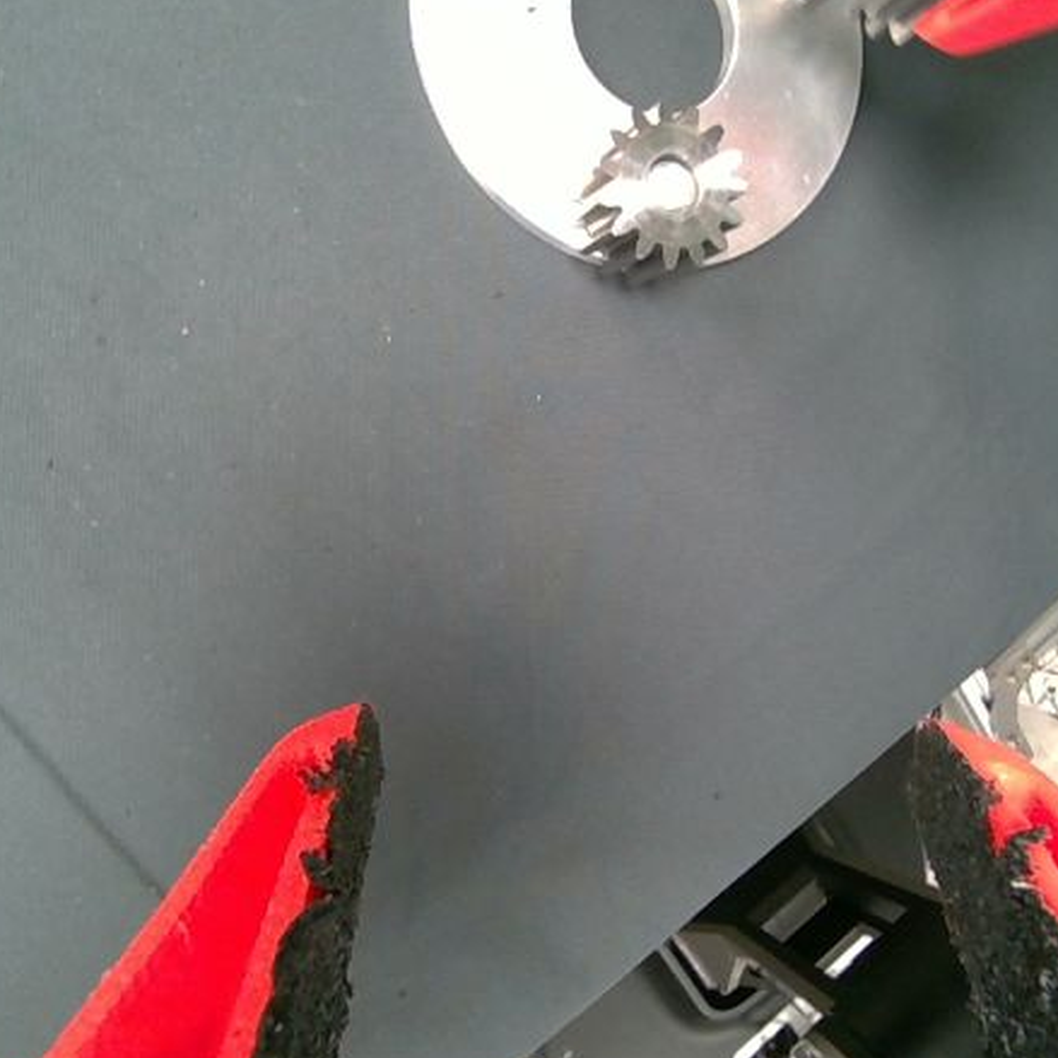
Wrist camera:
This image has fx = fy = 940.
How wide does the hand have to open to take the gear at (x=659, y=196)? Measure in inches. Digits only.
1.7

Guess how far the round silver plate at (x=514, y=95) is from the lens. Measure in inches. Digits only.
9.9

